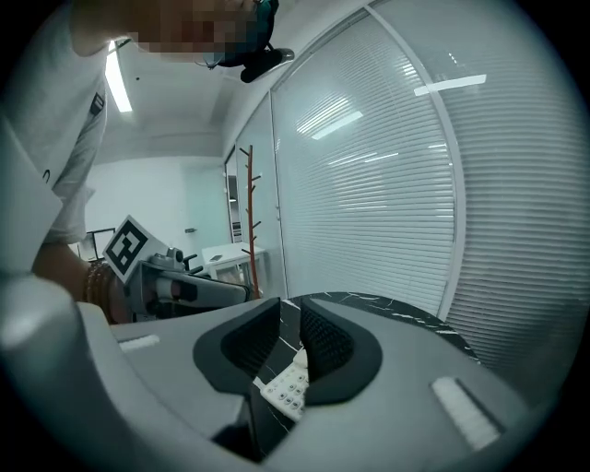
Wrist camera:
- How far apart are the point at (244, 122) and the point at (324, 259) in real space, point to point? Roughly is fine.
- 220 cm
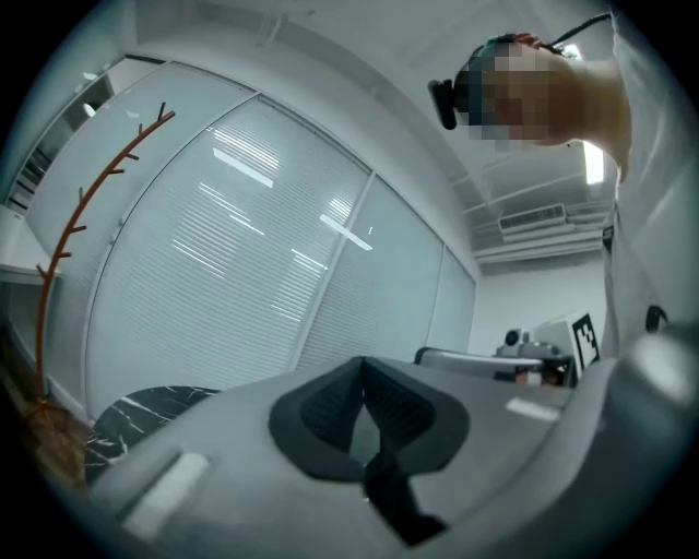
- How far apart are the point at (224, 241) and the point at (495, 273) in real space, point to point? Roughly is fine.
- 353 cm
